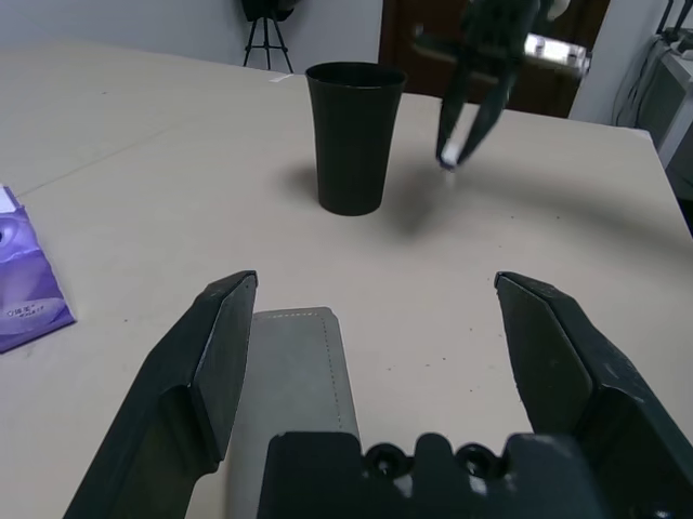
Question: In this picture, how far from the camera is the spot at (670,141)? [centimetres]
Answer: I'd estimate 120.9 cm.

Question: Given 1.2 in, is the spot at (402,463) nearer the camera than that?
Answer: nope

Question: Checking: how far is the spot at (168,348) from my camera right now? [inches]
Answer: 3.3 in, roughly.

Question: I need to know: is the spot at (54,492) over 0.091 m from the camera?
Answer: yep

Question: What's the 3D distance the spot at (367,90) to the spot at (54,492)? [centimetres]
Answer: About 29.4 cm apart.

